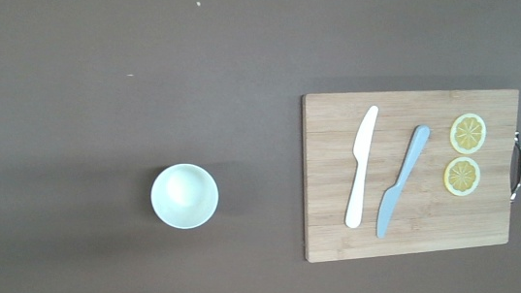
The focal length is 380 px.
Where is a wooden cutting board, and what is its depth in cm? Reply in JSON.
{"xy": [432, 219], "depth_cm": 55.7}
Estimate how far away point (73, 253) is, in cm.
50.2
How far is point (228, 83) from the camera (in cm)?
50.0
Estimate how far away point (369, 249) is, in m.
0.551
